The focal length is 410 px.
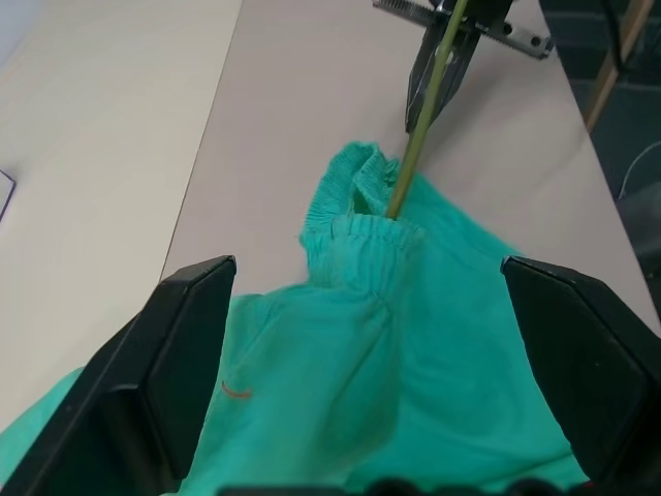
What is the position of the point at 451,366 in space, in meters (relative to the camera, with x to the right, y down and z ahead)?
(0.084, 0.081, 0.280)

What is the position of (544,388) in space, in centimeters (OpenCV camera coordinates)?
(4.6, 2.9, 8.5)

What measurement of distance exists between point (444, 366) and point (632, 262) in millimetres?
169

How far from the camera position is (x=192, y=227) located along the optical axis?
42.0cm

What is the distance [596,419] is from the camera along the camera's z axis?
69mm

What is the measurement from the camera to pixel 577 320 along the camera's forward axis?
74 millimetres

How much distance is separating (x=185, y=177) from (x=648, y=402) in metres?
0.476

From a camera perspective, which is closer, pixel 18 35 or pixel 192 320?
pixel 192 320

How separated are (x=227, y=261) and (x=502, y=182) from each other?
0.333 metres

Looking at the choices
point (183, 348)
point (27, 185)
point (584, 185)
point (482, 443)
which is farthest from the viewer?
point (27, 185)

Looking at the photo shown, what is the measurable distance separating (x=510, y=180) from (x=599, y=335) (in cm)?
33.2

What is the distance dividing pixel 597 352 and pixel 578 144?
38.4 centimetres

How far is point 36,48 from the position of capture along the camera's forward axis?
642 mm

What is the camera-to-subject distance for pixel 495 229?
1.122 feet

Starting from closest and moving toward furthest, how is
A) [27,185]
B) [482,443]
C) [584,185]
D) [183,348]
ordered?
[183,348], [482,443], [584,185], [27,185]

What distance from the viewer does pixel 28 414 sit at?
273 millimetres

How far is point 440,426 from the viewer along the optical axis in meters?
0.259

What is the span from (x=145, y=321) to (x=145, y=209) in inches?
16.80

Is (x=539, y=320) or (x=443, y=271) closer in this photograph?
(x=539, y=320)

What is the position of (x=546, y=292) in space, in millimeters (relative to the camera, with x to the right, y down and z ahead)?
(46, 9, 85)

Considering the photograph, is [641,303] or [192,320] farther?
[641,303]

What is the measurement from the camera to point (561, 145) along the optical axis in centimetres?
38.3

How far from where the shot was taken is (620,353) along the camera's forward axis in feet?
0.209
